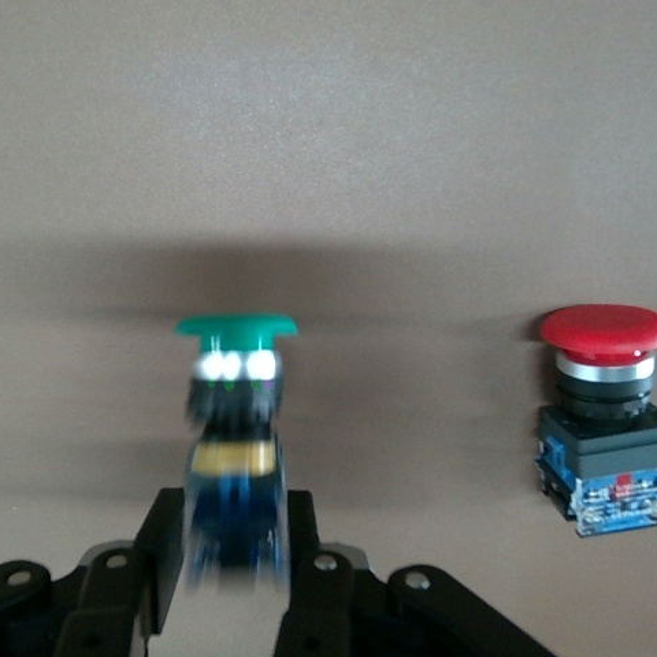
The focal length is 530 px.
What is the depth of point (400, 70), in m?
0.177
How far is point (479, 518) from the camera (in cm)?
21.7
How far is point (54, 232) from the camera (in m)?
0.192
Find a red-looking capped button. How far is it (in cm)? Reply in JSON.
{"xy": [604, 412], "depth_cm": 18.1}
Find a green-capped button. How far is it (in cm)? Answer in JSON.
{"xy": [234, 412], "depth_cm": 16.7}
